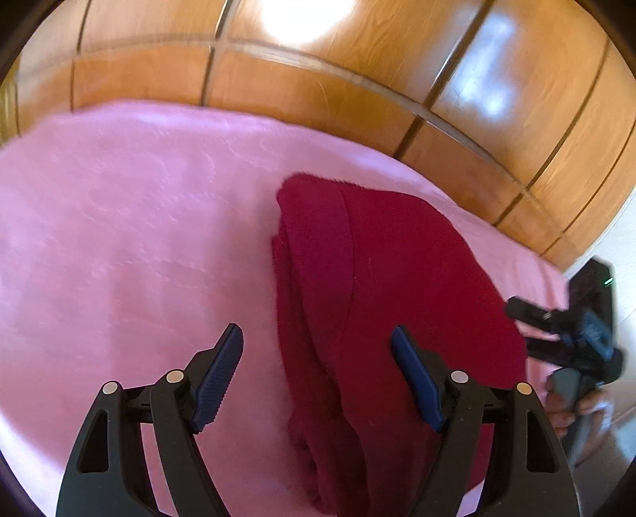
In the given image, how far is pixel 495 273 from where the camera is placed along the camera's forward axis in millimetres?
385

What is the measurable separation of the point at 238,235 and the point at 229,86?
318 mm

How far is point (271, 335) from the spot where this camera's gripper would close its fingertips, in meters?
0.061

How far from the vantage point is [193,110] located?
319 mm

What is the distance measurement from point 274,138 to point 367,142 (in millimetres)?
193

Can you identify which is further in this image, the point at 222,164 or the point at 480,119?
the point at 480,119

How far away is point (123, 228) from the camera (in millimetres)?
168

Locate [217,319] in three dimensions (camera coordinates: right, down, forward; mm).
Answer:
(-75, 41, 166)

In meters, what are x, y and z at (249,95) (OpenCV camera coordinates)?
(-0.123, -0.296, 0.345)

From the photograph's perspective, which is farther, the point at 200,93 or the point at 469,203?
the point at 469,203

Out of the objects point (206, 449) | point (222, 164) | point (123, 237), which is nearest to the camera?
point (206, 449)

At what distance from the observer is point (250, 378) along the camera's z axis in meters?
0.151

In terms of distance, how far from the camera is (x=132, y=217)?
178mm

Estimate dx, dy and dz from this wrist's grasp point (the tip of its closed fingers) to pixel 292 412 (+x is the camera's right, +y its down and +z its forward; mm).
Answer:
(-18, 70, 17)

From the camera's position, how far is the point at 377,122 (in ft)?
1.299

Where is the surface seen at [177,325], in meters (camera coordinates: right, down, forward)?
(-0.102, 0.045, 0.150)

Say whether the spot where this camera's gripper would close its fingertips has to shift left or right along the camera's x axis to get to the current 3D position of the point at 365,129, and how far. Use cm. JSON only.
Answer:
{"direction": "right", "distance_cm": 8.8}

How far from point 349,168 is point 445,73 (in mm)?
275

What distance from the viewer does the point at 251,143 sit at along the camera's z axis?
30.9 cm

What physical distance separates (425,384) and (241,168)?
28.2 centimetres

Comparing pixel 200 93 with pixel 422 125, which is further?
pixel 422 125

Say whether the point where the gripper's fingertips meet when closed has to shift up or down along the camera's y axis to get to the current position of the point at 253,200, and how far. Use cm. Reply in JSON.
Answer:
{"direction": "up", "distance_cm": 10.0}

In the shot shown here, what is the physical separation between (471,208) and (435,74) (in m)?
0.360

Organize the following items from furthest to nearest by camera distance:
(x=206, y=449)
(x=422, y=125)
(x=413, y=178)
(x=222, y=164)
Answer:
1. (x=413, y=178)
2. (x=422, y=125)
3. (x=222, y=164)
4. (x=206, y=449)

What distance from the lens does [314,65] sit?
0.309m

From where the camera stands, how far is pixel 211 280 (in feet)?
0.590

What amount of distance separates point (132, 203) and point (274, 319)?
181mm
